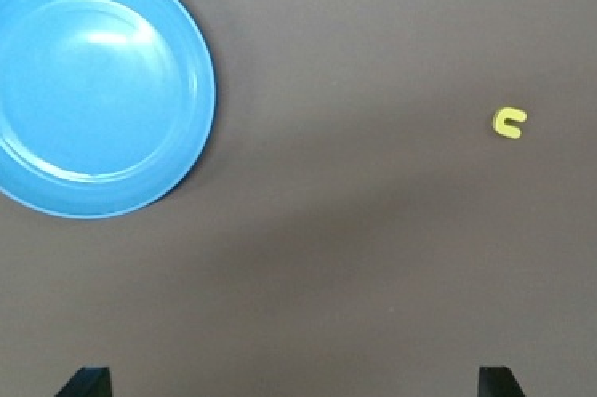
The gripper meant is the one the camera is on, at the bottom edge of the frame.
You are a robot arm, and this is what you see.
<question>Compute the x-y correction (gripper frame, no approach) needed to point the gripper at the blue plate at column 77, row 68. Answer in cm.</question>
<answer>Aligning the claw with the blue plate at column 77, row 68 in the gripper frame takes 18.8 cm to the left and 9.4 cm up.</answer>
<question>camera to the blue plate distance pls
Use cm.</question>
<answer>Estimated at 47.2 cm.</answer>
